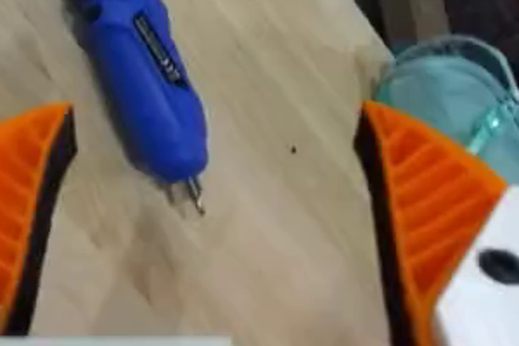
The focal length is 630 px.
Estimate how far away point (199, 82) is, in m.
0.243
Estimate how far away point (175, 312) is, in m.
0.247
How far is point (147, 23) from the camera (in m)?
0.207
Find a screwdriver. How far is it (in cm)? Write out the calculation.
Position in the image: (121, 9)
Endpoints: (83, 43), (167, 12)
Size in pixels = √((167 − 83)² + (43 − 12)²) = 90 px
Actual size ≈ 3.0 cm
Depth = focal length × actual size ÷ size in pixels = 630 × 3.0 ÷ 90 = 21.0 cm
